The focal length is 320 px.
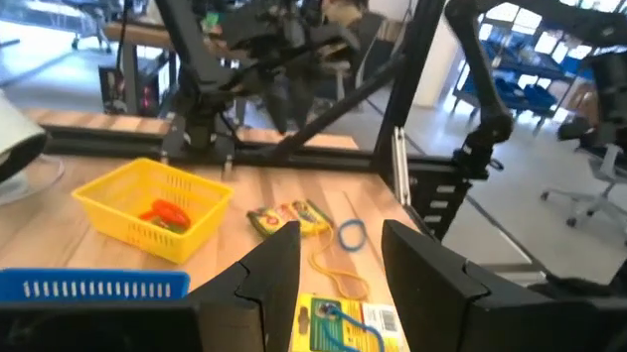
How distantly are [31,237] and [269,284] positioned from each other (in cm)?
44.7

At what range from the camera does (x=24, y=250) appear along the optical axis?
1.167 feet

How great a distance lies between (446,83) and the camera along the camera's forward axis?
419.7 centimetres

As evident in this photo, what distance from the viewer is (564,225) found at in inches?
90.90

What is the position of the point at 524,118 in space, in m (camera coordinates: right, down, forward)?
(3.040, -0.832, 4.587)

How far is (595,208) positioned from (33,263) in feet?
10.527

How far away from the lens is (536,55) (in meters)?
4.173

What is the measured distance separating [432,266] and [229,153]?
54.6 cm

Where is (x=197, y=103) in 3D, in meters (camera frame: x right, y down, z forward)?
(-0.189, -0.118, 0.524)

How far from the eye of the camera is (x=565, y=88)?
437.6 cm

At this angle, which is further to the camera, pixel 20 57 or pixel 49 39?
pixel 49 39

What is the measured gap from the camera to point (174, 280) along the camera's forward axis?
0.295 meters

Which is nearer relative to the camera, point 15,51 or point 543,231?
point 543,231

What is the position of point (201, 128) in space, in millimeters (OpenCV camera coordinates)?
(-195, -83, 559)

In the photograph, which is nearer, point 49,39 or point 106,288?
point 106,288

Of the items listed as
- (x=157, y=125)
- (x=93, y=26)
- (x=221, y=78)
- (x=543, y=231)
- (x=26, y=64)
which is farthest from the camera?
(x=93, y=26)

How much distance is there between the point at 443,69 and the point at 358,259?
4002mm

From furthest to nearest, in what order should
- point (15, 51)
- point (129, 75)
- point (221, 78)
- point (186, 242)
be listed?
point (15, 51)
point (129, 75)
point (221, 78)
point (186, 242)

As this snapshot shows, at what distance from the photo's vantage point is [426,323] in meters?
0.074

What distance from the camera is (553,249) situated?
6.634ft

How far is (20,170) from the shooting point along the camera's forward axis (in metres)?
0.430

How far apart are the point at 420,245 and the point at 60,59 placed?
4.444 metres

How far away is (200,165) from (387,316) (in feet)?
1.323
